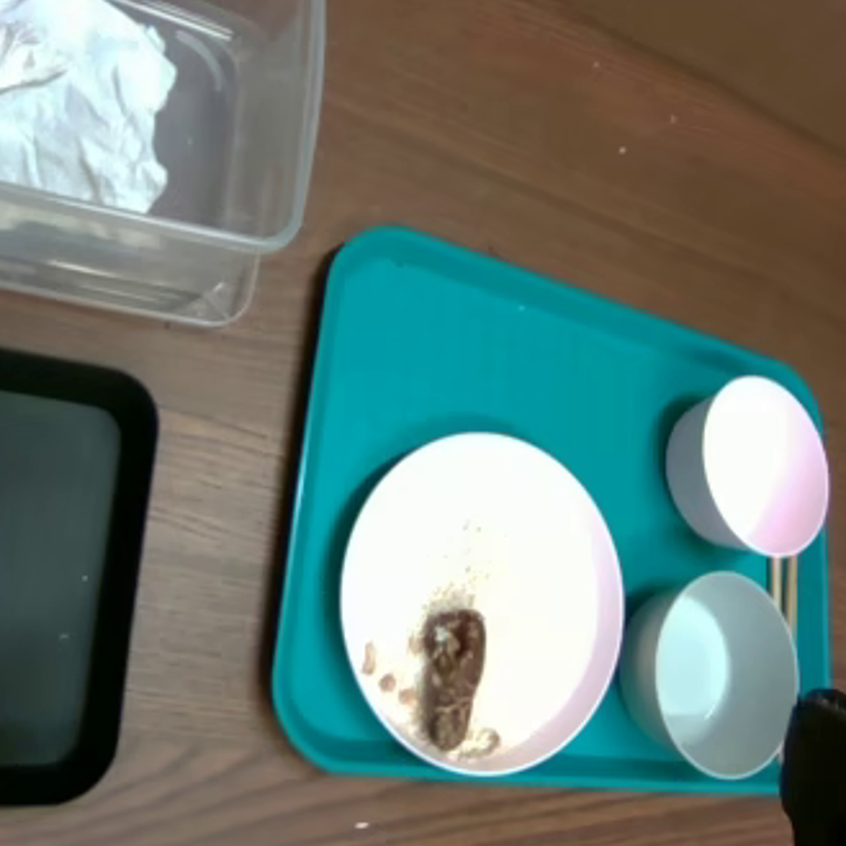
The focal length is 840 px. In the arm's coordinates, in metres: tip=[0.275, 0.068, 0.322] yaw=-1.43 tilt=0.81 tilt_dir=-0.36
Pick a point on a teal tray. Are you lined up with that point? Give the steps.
Teal tray: at (469, 345)
Going straight down, the gripper lands at: (62, 643)
Gap right in the image ≈ 0.221 m
Gap up in the image ≈ 0.178 m
Image right, in the arm's axes = (cos(yaw), sin(yaw)) = (cos(-1.43), sin(-1.43)) = (0.140, -0.990)
Image up, in the arm's axes = (-sin(yaw), cos(yaw)) = (0.990, 0.140)
Move = gap right × image right + gap up × image up = 0.221 × (0.140, -0.990) + 0.178 × (0.990, 0.140) = (0.207, -0.194) m
New position = tip + move = (0.275, 0.068) + (0.207, -0.194) = (0.482, -0.126) m
Distance to move = √(0.207² + (-0.194)²) = 0.284 m
Lined up (within 0.02 m)? 0.284 ≥ 0.02, so no
